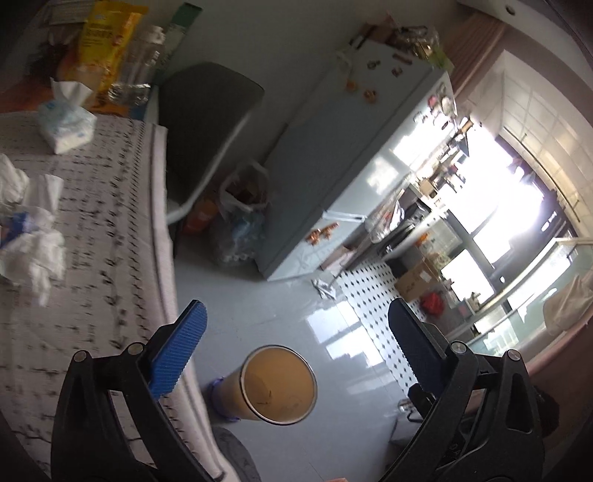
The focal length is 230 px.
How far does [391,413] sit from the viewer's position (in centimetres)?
109.5

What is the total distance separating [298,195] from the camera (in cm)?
112.1

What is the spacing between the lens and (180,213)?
2.443 ft

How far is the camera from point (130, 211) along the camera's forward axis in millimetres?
253

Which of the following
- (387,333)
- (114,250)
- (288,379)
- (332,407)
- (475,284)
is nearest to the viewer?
(114,250)

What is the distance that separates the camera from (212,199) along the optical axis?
1.129 meters

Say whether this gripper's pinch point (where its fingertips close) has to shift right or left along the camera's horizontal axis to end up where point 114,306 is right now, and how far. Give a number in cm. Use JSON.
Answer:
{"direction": "left", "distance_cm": 18.3}

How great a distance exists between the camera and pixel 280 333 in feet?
3.749

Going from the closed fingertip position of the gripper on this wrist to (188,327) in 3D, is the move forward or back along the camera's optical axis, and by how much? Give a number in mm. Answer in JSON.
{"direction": "back", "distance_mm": 42}

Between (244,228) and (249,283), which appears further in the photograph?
(249,283)

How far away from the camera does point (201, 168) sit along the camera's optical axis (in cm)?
70.5

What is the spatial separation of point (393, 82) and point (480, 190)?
2.406m

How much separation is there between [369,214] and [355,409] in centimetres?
118.2

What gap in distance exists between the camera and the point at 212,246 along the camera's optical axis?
1.231m

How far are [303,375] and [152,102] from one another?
953 mm

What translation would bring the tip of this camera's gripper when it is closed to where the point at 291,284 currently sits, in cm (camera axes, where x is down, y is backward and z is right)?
(26.7, -131.7, -2.7)

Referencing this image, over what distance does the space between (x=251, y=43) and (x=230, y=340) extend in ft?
4.422

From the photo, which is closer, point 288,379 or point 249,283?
point 288,379

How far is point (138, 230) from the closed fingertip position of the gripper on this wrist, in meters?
0.238

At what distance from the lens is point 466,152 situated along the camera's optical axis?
170.9 centimetres

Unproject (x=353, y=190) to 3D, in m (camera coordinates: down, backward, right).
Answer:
(-0.213, -0.998, 0.261)

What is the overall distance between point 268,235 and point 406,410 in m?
1.517

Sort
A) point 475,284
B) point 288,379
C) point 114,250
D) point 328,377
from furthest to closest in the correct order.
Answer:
point 475,284
point 328,377
point 288,379
point 114,250

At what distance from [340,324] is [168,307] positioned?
1409 mm

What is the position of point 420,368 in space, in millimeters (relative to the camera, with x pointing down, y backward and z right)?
(53, -71, 50)

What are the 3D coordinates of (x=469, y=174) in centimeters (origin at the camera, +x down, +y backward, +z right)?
(-81.3, -222.8, 222.5)

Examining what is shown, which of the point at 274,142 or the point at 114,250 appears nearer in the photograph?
the point at 114,250
